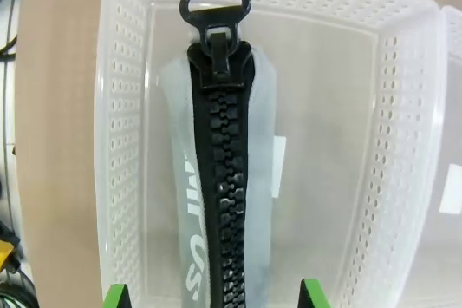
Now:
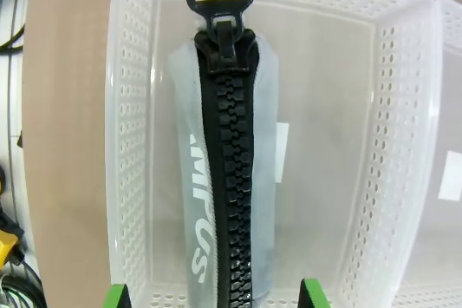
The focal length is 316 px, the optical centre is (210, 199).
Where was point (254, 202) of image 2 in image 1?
[248, 222]
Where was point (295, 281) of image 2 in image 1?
[291, 295]
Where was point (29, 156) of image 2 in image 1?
[22, 166]
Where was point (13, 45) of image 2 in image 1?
[9, 52]
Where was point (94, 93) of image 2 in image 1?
[87, 104]
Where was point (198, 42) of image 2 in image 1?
[192, 56]
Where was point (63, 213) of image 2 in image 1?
[57, 226]
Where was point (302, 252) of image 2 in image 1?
[299, 267]
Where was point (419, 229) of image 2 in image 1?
[418, 243]
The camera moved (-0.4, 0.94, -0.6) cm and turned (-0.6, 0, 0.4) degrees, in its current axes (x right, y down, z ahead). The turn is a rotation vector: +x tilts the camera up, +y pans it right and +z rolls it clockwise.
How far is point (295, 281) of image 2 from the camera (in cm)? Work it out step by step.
Same point in image 1: (291, 295)
Lens distortion: too large to triangulate
Depth ≈ 29.2 cm
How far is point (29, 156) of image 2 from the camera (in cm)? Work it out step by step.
Same point in image 1: (22, 166)
Lens distortion: too large to triangulate
Depth ≈ 26.0 cm
